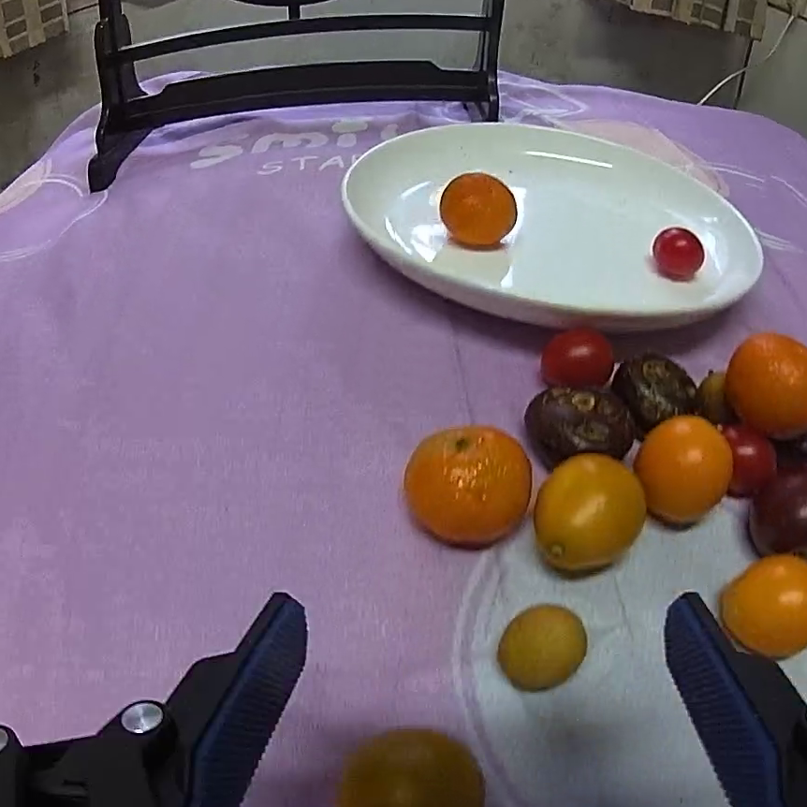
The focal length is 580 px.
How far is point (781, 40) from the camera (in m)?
0.88
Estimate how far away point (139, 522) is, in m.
0.19
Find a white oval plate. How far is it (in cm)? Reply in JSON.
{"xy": [594, 199], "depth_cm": 37.7}
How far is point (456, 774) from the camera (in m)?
0.12
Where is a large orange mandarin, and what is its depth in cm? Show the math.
Pixel: (469, 483)
Edge pixels: (403, 486), (532, 486)
Apparent span = 532 − 403 = 129 px
True span ≈ 4.3 cm
Distance = focal length × true span / apparent span = 580 × 4.3 / 129 = 19.3 cm
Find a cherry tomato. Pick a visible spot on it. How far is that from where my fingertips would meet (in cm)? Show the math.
Where the fingertips would meet: at (482, 605), depth ≈ 13.1 cm
Cherry tomato: at (578, 356), depth ≈ 23.7 cm
Forward = object depth − fingertip depth = 23.7 − 13.1 = 10.6 cm
Right of the fingertips ≈ 4.0 cm
Down from the fingertips ≈ -7.6 cm
Straight-line distance = √(forward² + right² + down²) = √(10.6² + 4.0² + (-7.6)²) = 13.6 cm
